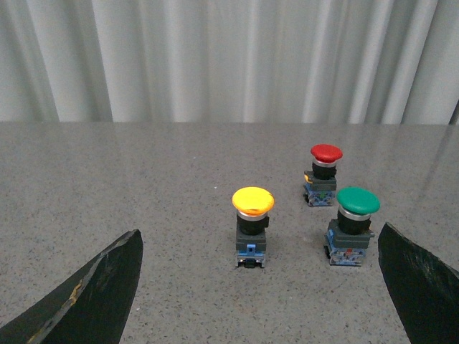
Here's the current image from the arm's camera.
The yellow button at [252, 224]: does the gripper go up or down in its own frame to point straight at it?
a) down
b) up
a

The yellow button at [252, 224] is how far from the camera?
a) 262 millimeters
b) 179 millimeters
a

